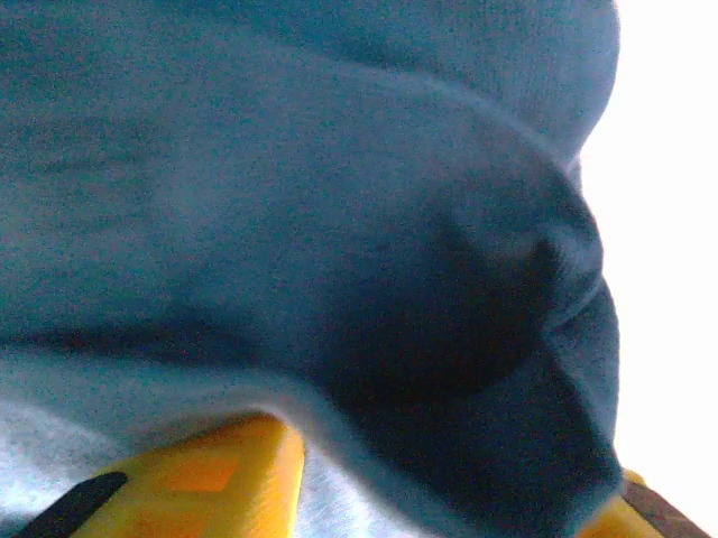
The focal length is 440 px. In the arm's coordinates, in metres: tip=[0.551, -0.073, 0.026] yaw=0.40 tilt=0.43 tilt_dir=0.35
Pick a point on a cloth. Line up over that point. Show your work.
Cloth: at (305, 212)
Going straight down, the gripper lands at: (352, 407)
Offset right in the image: about -0.006 m
Offset up in the image: about 0.045 m
Image right, in the arm's axes = (cos(yaw), sin(yaw)) = (cos(0.40), sin(0.40)) = (0.921, 0.389)
Image up, in the arm's axes = (-sin(yaw), cos(yaw)) = (-0.389, 0.921)
Move = offset right * image right + offset up * image up = -0.006 * (0.921, 0.389) + 0.045 * (-0.389, 0.921) = (-0.023, 0.039) m
Target = tip + move = (0.551, -0.073) + (-0.023, 0.039) = (0.528, -0.034) m
Length of the move = sqrt((-0.023)^2 + 0.039^2) = 0.045 m
Lined up already (within 0.02 m)? 0.045 >= 0.02, so no
